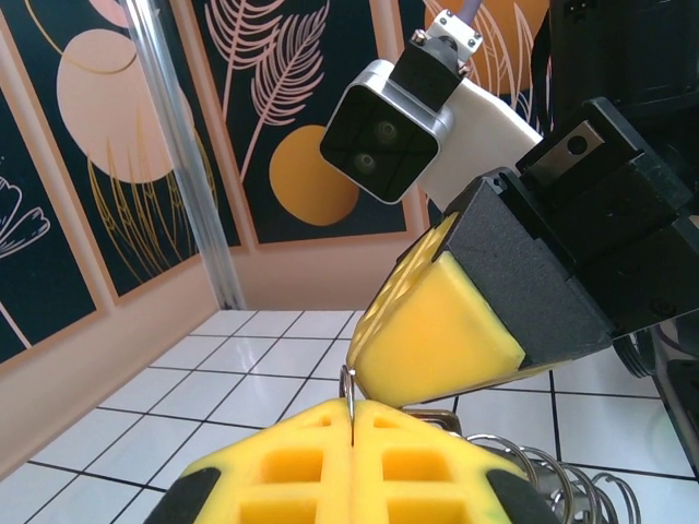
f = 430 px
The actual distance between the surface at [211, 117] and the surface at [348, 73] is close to 285 millimeters.
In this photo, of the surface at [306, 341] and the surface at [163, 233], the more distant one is the surface at [163, 233].
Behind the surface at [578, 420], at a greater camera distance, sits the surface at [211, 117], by 384 millimeters.
